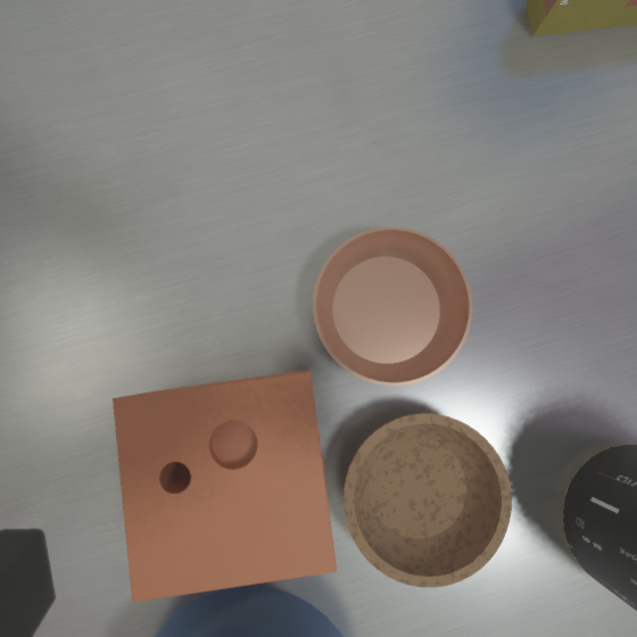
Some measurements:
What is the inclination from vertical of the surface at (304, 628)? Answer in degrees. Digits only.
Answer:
0
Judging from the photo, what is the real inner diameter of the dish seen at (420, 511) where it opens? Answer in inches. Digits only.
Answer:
3
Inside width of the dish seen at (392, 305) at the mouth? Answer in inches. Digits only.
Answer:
3
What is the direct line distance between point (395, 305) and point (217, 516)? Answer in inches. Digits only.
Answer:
5
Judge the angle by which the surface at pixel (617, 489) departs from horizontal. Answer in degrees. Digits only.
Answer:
90
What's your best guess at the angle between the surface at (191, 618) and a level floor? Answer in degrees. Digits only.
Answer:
90
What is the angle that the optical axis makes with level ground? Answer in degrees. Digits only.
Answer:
85
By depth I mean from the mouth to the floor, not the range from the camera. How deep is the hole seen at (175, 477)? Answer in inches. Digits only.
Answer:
1
